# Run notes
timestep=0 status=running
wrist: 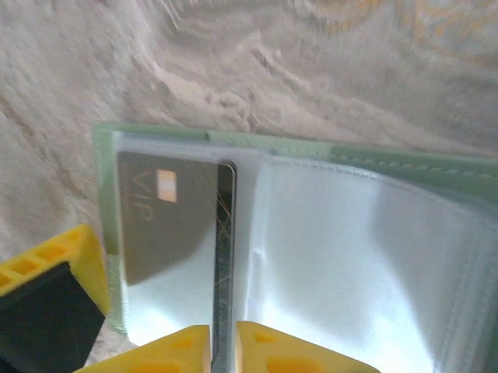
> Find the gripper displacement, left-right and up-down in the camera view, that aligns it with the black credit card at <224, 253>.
Right: 0.1 cm / up: 0.7 cm
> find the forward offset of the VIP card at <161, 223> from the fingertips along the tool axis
4.8 cm
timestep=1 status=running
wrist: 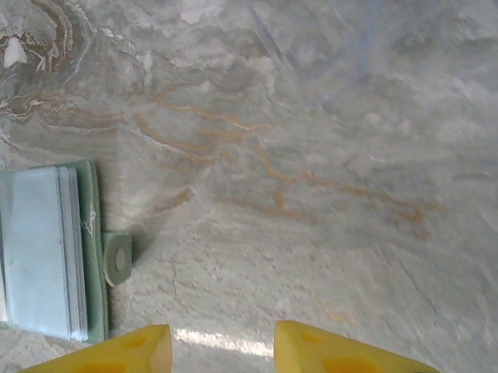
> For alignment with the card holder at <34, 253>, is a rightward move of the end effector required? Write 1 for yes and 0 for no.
0
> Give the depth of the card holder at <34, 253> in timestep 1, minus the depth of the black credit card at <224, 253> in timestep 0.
7.3 cm
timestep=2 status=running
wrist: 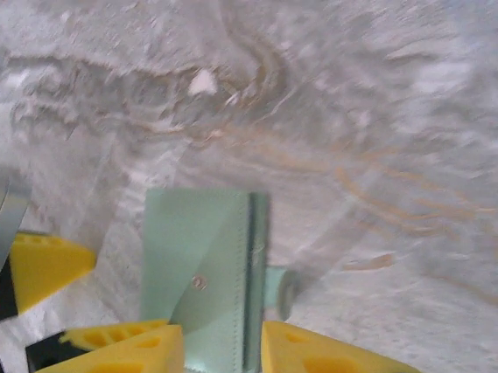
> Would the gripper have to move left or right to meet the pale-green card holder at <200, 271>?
Left
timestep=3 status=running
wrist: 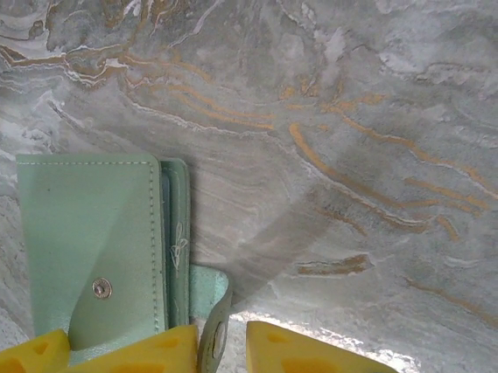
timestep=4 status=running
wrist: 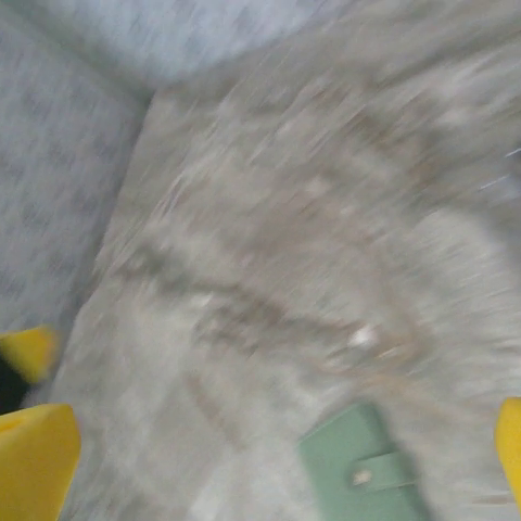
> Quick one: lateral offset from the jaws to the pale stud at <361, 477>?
Right: 6.2 cm
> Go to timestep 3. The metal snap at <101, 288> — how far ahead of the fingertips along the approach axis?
3.8 cm
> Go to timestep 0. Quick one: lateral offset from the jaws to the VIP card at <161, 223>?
Left: 2.3 cm
